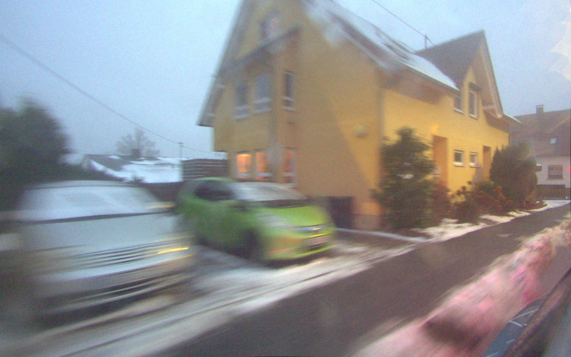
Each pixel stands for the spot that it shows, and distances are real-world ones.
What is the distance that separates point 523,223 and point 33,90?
52.4 ft

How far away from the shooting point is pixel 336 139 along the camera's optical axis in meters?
9.58

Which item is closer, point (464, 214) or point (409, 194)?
point (409, 194)

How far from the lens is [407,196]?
753cm

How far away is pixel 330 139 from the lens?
9.76 m

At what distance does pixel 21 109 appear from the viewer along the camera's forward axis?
27.8 feet

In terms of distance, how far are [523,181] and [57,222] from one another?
1579 centimetres

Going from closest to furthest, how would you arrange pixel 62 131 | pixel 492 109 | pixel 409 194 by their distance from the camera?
pixel 409 194 → pixel 62 131 → pixel 492 109

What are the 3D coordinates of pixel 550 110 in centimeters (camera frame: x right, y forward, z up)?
(2999, 3295, 690)

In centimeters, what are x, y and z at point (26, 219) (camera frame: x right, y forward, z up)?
(-302, 350, -51)

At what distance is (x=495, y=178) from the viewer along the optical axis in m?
13.7

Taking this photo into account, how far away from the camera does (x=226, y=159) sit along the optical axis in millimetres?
14573

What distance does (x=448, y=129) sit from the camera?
11.7 meters

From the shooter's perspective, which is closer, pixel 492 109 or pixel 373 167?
pixel 373 167

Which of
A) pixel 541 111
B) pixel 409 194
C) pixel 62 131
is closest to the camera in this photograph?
pixel 409 194

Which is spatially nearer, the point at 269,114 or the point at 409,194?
the point at 409,194

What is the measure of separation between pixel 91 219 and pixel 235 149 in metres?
9.16

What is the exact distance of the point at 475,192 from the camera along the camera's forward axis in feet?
36.5

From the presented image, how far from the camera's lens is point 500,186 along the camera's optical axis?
11140mm

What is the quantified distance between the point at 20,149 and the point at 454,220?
1272cm

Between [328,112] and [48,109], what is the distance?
368 inches

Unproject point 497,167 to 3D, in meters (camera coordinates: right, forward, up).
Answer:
(9.97, 13.62, 0.34)

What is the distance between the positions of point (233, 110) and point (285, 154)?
134 inches
